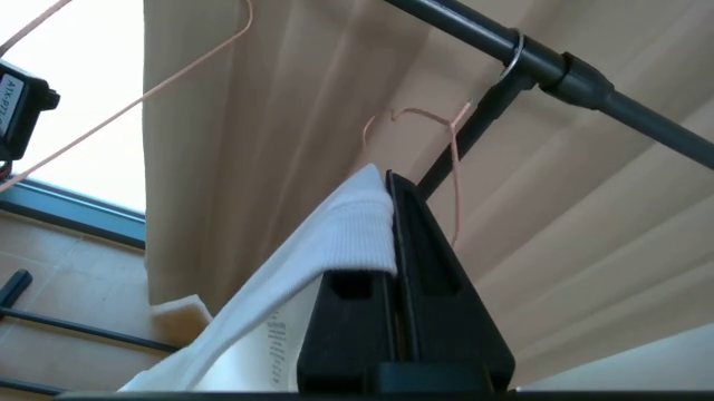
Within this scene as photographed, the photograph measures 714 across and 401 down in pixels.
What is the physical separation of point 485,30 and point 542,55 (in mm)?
47

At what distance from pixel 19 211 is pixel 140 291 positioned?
1.558 ft

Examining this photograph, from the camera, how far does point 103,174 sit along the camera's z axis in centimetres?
117.6

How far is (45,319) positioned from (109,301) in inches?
6.25

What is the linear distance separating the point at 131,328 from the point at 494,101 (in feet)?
4.07

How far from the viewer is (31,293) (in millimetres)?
1042

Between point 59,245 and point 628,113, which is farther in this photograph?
point 59,245

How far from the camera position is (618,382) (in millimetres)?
1071

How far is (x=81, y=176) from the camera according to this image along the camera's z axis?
1192 mm

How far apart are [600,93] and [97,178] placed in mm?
1408

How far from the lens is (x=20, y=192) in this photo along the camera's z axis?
3.834 feet

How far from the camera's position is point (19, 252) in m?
1.10

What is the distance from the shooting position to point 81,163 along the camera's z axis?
3.760 feet

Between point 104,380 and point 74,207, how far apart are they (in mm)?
589

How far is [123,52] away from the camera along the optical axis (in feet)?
2.87

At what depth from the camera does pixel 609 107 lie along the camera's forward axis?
0.28m

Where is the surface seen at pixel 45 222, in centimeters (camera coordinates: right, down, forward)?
(-104.8, 7.9, 118.2)

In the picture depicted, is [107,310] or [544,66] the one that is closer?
[544,66]

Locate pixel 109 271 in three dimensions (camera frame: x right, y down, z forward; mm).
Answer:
(-818, 241, 1171)

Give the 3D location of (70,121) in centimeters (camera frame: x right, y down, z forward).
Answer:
(-83.8, -22.6, 103.3)

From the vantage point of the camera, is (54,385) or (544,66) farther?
(54,385)
